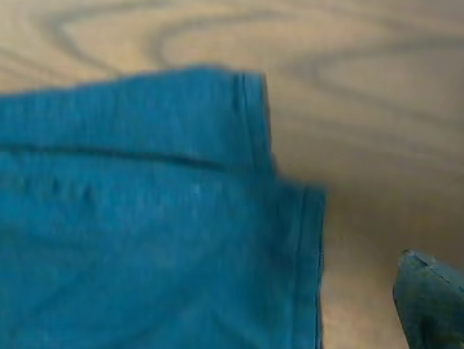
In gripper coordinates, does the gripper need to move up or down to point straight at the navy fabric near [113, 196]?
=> It's down.
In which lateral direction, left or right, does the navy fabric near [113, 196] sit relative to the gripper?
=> Going by the photo, left.
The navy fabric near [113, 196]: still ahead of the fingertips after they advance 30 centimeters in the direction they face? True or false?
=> False
